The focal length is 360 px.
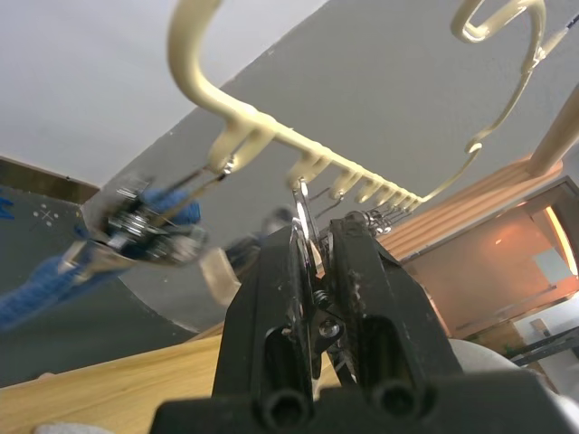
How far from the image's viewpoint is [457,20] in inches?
6.69

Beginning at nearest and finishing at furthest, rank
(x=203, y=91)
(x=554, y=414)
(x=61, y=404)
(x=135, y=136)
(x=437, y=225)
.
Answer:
(x=554, y=414), (x=203, y=91), (x=61, y=404), (x=437, y=225), (x=135, y=136)

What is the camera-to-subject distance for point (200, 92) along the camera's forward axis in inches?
3.05

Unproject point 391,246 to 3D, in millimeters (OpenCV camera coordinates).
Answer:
(147, 44, 525)

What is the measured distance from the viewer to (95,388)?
0.842 feet

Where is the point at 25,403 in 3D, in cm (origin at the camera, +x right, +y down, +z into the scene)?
(-16.4, 11.5, 21.8)

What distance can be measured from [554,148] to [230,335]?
1.454ft

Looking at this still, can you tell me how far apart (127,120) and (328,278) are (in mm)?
1055

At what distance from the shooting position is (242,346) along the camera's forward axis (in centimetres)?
6.3

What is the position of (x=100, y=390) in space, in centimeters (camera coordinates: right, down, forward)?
(-14.0, 12.7, 26.0)

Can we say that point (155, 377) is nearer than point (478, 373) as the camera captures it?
No

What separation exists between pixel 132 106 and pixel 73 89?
0.145 metres

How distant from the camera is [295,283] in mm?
74

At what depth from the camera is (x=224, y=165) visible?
9.3cm

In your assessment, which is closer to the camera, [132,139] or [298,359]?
[298,359]

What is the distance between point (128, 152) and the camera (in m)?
1.093

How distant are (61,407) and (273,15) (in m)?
0.946

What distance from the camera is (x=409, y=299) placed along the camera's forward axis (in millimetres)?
69

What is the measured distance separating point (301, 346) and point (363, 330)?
0.45 inches

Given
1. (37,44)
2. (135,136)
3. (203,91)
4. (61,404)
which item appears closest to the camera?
(203,91)

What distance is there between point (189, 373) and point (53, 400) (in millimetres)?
124

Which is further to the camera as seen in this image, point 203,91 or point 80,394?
point 80,394

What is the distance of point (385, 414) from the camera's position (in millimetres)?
48
